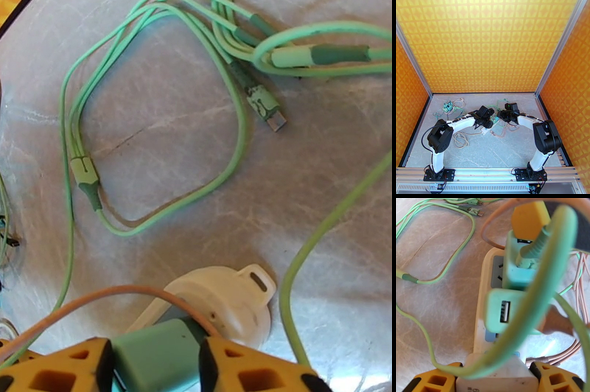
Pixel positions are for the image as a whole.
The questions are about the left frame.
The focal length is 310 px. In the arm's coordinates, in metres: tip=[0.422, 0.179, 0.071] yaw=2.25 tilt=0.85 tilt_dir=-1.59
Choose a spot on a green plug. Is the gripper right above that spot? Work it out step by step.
Green plug: pixel (160, 350)
Where the gripper would land: (221, 308)
Offset right in the picture ≈ -0.004 m
Offset up in the picture ≈ -0.006 m
Picture right, in the arm's axes = (cos(yaw), sin(yaw)) = (cos(2.25), sin(2.25)) = (-0.628, 0.778)
Picture up, in the arm's axes = (-sin(yaw), cos(yaw)) = (-0.778, -0.628)
Move = offset right · picture right + offset up · picture up = -0.004 · (-0.628, 0.778) + (-0.006) · (-0.778, -0.628) = (0.007, 0.001) m
Goal = tip + move = (0.422, 0.179) + (0.007, 0.001) = (0.429, 0.180) m
Distance to move = √(0.007² + 0.001²) = 0.007 m
Lined up (within 0.02 m)? 0.007 < 0.02, so yes
